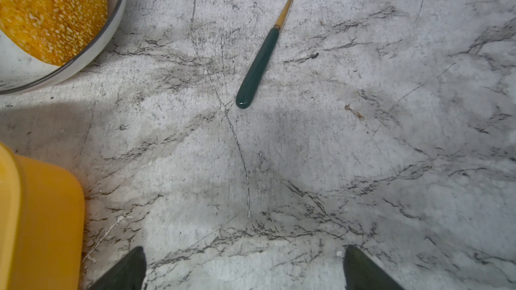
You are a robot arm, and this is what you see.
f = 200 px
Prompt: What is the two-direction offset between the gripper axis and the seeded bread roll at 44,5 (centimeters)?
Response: It's 16.5 centimeters to the left and 10.8 centimeters up.

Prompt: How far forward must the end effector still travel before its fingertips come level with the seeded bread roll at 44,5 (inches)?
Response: That'd be 5.2 inches.

